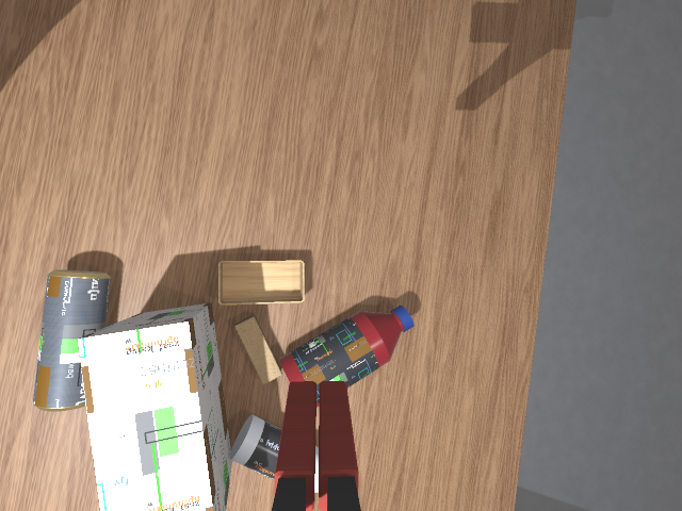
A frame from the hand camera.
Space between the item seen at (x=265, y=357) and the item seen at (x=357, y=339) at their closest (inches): 0.2 inches
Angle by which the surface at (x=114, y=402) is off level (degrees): 0°
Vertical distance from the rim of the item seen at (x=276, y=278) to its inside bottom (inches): 1.1 inches
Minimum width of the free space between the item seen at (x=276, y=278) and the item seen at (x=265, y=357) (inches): 0.6 inches
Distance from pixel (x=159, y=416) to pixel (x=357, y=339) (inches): 7.9 inches
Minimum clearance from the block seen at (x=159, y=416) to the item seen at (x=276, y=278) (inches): 0.4 inches
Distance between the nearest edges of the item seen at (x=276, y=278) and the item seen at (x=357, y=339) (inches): 1.7 inches
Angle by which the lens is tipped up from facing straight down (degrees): 13°
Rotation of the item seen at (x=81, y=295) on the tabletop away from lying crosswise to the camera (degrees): 85°
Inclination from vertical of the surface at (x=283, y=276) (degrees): 90°
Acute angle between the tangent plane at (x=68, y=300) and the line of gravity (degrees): 83°
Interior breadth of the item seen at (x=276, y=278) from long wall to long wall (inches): 1.8 inches
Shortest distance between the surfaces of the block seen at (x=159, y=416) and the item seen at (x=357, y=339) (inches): 2.7 inches
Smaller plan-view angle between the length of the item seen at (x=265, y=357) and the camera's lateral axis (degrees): 65°
